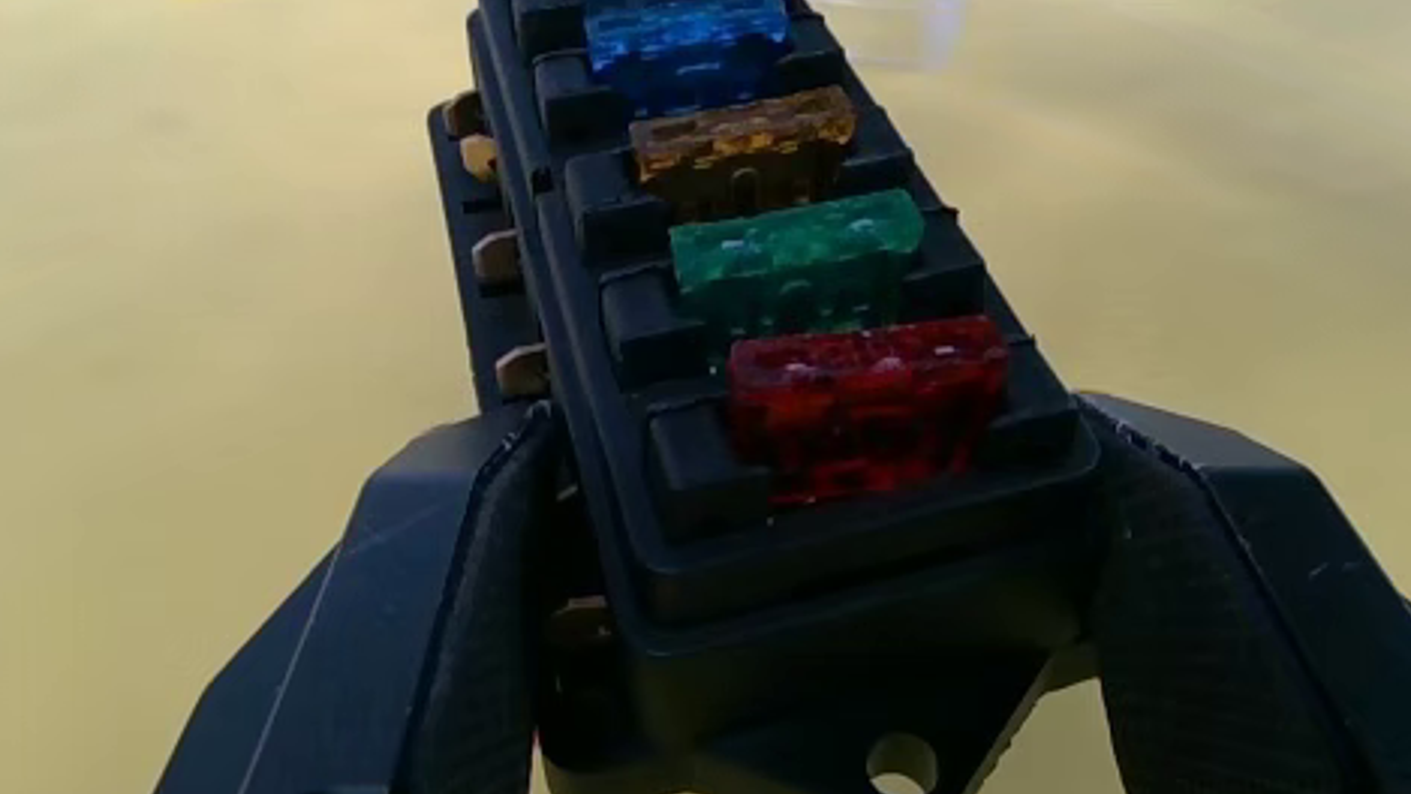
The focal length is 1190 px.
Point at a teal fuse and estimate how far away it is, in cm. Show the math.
Position in the image: (810, 269)
Endpoints: (680, 292), (912, 253)
Size in the image = sqrt((912 - 680)^2 + (292 - 253)^2) = 235 px
Real size: about 1.9 cm
Depth = focal length * real size / size in the image = 1190 * 1.9 / 235 = 9.6 cm
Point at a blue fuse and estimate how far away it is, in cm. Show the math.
Position in the image: (699, 52)
Endpoints: (594, 69), (784, 39)
Size in the image = sqrt((784 - 594)^2 + (69 - 39)^2) = 192 px
Real size: about 1.9 cm
Depth = focal length * real size / size in the image = 1190 * 1.9 / 192 = 11.8 cm
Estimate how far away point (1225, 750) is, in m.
0.07
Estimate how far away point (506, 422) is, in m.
0.09
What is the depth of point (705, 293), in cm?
9.3
